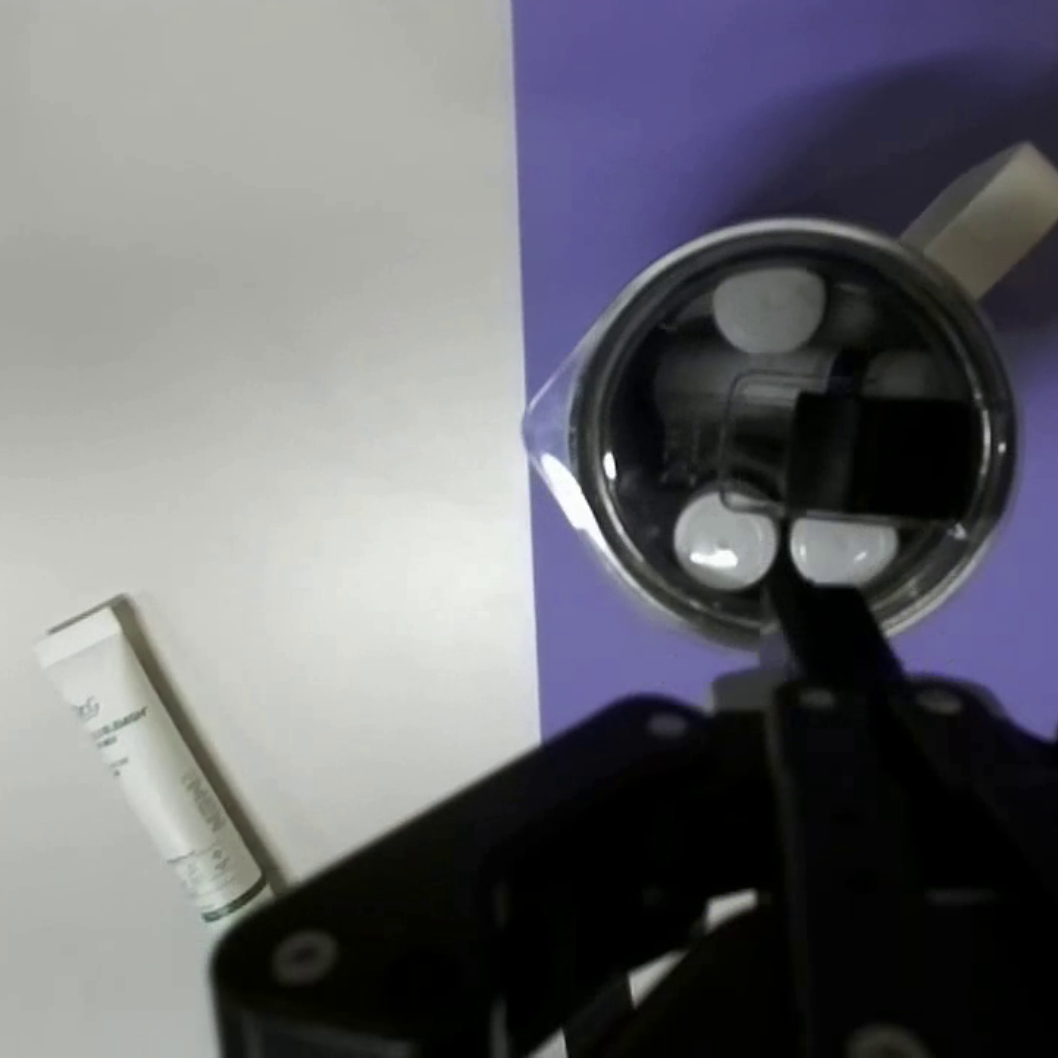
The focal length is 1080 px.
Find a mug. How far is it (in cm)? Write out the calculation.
Position in the image: (798, 306)
Edges: (771, 218), (887, 631)
Size in the image = √((887 − 771)² + (631 − 218)²) = 429 px
Actual size ≈ 8.2 cm
Distance = focal length × actual size / size in the image = 1080 × 8.2 / 429 = 20.6 cm
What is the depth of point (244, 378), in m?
0.32
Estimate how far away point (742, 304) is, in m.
0.20
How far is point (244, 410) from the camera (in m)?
0.33
